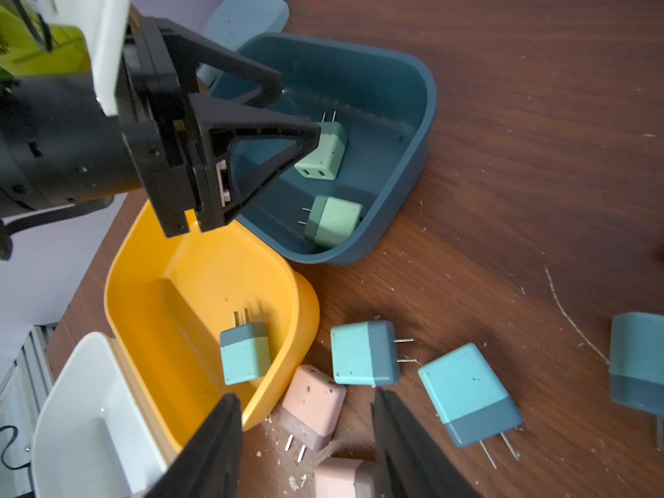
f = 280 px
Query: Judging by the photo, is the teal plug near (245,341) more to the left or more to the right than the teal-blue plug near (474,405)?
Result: Left.
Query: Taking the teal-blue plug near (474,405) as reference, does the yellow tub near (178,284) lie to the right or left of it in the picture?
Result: Left.
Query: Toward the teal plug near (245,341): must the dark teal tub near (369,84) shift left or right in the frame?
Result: Left.
